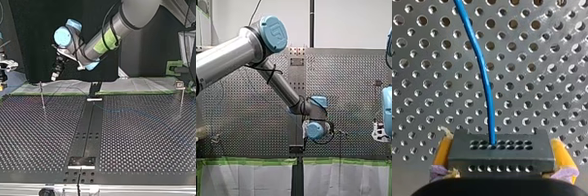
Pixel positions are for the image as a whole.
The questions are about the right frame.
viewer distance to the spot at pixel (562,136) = 31.6 cm.
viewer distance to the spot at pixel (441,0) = 25.3 cm.
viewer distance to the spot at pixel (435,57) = 27.5 cm.
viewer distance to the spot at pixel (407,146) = 32.0 cm.
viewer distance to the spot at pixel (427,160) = 32.9 cm.
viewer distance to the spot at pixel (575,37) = 26.6 cm.
